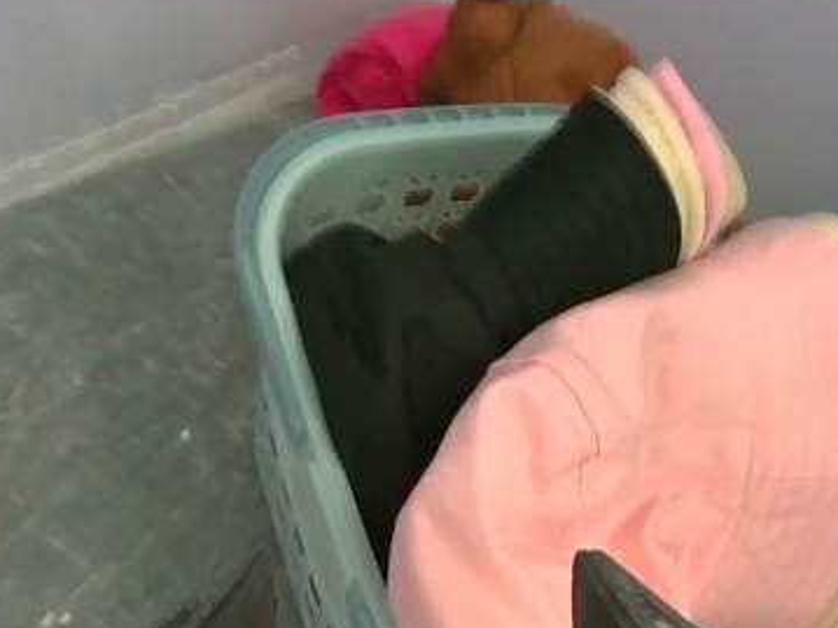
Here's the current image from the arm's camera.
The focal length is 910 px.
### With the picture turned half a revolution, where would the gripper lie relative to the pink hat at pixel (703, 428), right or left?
right

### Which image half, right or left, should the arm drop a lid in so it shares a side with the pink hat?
right

